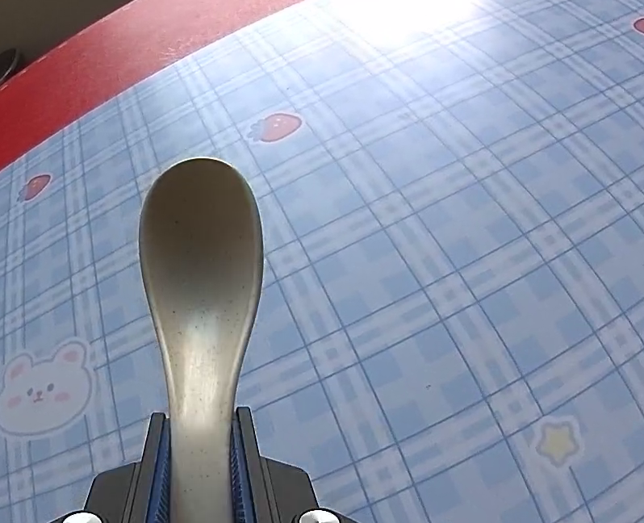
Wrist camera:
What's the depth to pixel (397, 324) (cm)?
~18.7 cm
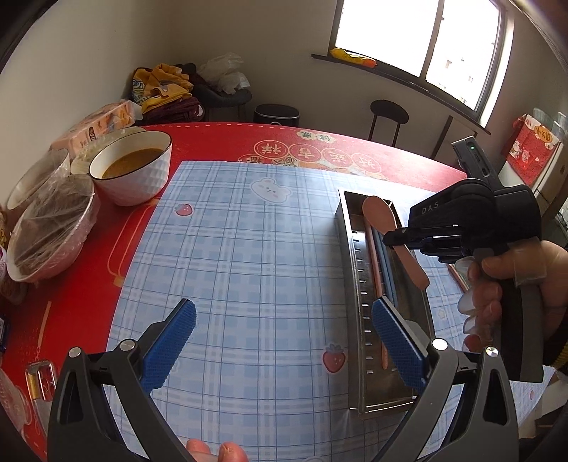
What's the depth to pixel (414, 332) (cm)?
~7.3 cm
